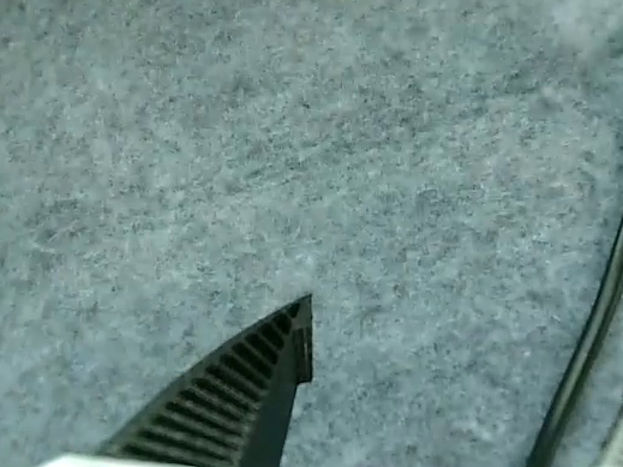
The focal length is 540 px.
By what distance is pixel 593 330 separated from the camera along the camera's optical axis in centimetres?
13.7

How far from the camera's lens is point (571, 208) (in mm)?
147

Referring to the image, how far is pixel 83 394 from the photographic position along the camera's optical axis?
16.6cm

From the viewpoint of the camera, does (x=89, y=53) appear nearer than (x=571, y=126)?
No

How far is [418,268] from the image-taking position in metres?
0.152

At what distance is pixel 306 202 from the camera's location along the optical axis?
16.4 cm

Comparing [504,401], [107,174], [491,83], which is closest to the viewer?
[504,401]

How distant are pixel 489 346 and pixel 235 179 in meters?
0.090

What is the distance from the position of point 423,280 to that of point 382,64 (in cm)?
6.9

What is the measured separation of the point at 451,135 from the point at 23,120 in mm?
148

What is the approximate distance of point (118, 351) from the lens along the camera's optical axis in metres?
0.167

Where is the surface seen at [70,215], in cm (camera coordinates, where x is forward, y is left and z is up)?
(18.3, 7.9, 0.6)

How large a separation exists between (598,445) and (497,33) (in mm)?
118

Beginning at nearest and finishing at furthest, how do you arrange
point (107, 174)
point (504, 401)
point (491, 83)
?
point (504, 401) → point (491, 83) → point (107, 174)

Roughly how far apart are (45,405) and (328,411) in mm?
87

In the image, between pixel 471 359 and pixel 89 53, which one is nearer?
pixel 471 359

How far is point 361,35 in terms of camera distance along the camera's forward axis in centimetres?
17.3

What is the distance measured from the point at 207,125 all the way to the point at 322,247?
5.7 centimetres

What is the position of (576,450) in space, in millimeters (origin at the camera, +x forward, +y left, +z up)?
(133, -66, -54)

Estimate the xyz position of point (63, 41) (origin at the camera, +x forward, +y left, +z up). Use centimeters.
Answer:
(20.1, 9.0, 6.9)

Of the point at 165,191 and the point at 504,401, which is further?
the point at 165,191

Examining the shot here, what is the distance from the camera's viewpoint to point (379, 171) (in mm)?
161

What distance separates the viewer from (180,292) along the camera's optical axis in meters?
0.167
